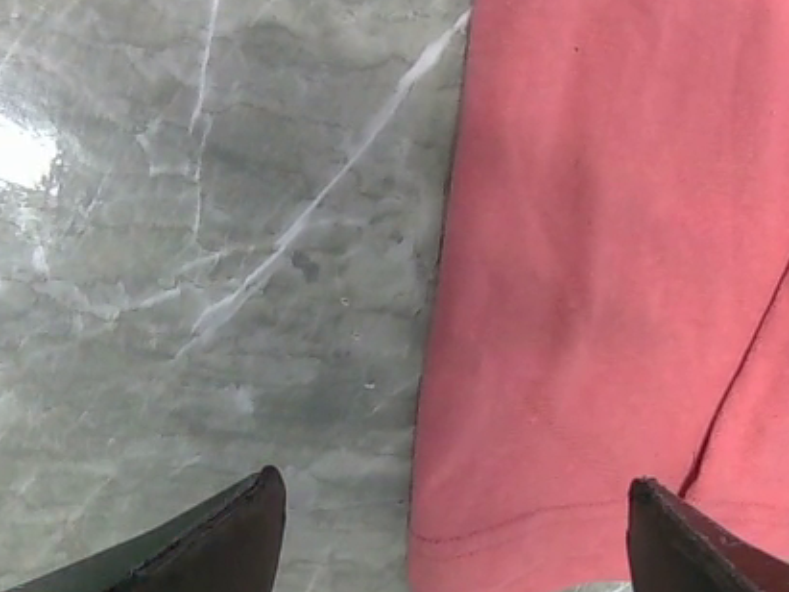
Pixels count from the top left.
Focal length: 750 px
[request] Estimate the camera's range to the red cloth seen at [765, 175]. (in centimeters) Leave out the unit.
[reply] 22.3
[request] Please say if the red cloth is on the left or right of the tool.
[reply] right
